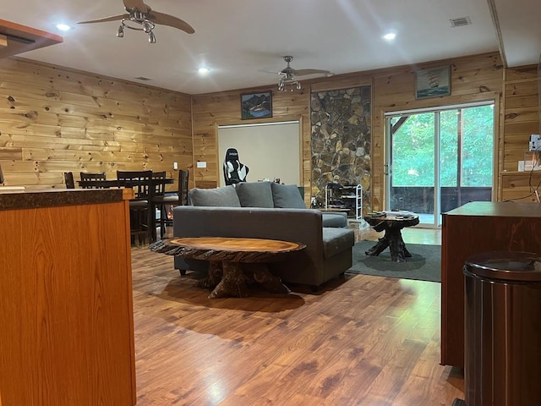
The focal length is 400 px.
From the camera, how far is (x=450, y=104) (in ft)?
21.4

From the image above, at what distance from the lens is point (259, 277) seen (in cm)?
330

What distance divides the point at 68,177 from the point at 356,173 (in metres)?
4.73

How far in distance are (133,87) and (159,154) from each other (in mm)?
1360

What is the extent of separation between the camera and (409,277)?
377 centimetres

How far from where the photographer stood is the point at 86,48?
5523mm

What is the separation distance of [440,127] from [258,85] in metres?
3.55

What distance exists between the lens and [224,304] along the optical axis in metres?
3.12

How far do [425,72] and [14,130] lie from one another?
638cm

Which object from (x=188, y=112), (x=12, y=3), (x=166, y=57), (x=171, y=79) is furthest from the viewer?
(x=188, y=112)

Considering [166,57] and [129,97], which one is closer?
[166,57]

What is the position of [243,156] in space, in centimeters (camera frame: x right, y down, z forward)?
(-57, -100, 864)

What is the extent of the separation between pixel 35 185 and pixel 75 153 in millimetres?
854

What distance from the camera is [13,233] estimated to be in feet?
3.74

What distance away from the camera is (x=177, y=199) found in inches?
232

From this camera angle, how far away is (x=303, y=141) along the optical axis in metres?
7.94

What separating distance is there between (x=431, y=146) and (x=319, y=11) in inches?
139

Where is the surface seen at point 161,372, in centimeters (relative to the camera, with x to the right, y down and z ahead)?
(-55, 86, 204)

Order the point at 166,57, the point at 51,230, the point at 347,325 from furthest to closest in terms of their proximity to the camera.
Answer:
the point at 166,57 > the point at 347,325 > the point at 51,230

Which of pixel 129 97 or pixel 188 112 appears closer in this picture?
pixel 129 97

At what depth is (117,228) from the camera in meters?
1.46

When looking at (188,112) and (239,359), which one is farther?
(188,112)

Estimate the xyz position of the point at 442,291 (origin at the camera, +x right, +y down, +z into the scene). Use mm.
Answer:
(820, 421, 1924)
